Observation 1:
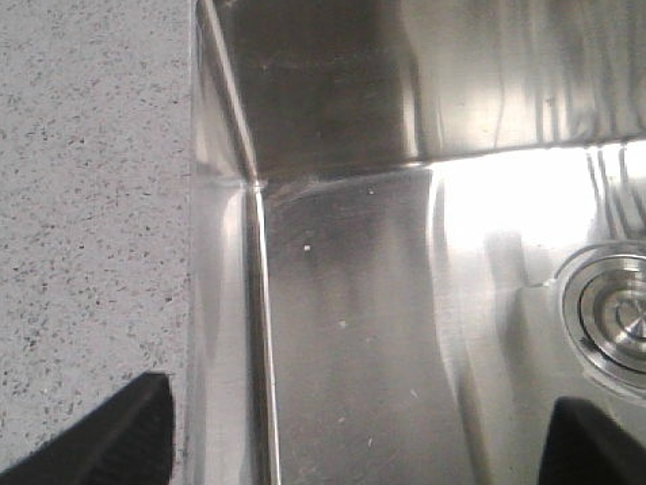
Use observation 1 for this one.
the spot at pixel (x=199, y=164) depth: 13.4 inches
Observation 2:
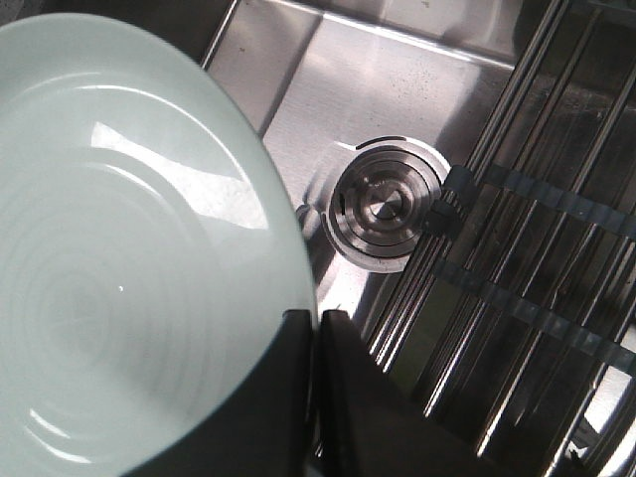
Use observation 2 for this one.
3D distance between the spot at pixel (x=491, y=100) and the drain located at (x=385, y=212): 5.8 inches
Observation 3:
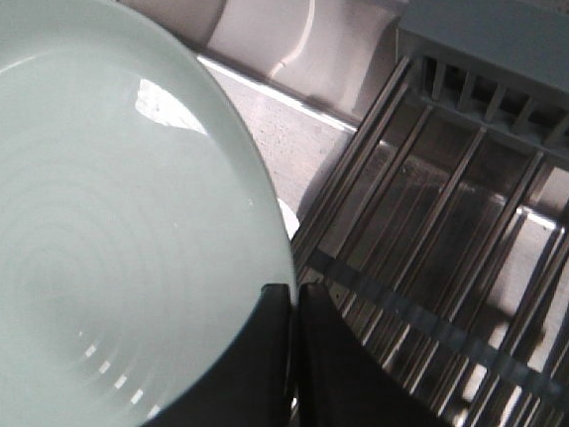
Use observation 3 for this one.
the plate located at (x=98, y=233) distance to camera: 6.2 inches
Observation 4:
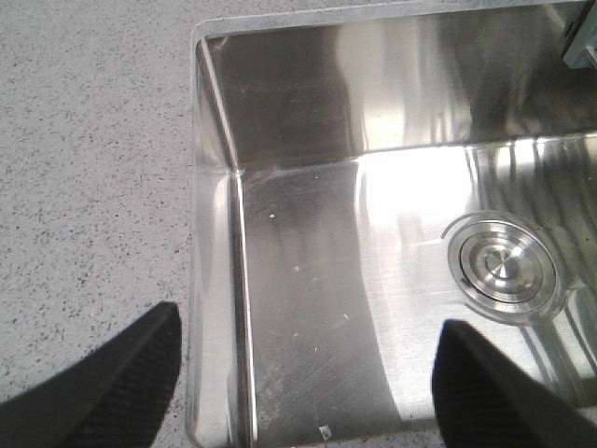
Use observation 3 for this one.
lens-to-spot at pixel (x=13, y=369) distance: 6.6 inches
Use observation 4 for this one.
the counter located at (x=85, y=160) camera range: 12.7 inches
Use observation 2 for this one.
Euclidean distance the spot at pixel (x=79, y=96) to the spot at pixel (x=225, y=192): 2.5 inches
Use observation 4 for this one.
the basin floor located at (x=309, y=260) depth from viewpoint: 19.9 inches
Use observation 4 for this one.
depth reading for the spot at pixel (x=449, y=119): 21.9 inches
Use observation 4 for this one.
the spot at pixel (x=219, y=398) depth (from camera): 12.6 inches
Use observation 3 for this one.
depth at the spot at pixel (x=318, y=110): 17.4 inches
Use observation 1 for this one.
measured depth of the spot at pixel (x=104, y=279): 11.4 inches
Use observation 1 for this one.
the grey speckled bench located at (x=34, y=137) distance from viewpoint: 13.2 inches
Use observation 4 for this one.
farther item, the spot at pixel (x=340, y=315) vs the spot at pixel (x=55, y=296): the spot at pixel (x=340, y=315)
